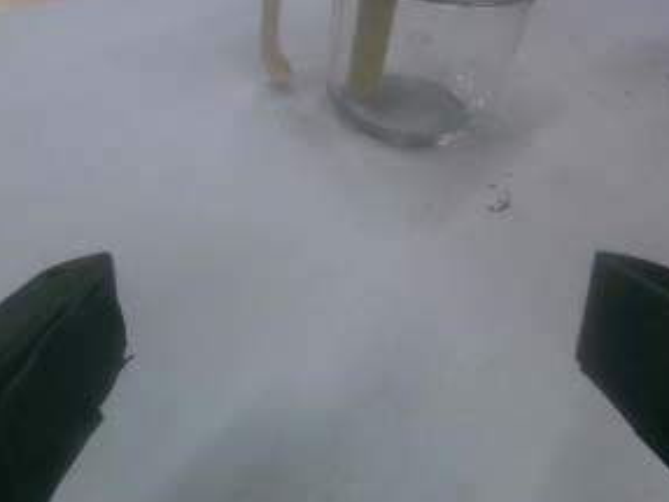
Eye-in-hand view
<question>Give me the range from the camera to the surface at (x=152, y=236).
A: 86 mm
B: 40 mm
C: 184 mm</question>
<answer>C: 184 mm</answer>
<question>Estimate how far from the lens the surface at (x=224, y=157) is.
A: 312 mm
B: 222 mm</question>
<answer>B: 222 mm</answer>
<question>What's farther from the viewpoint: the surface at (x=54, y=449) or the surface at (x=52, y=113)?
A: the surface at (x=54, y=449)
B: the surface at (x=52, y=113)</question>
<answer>B: the surface at (x=52, y=113)</answer>
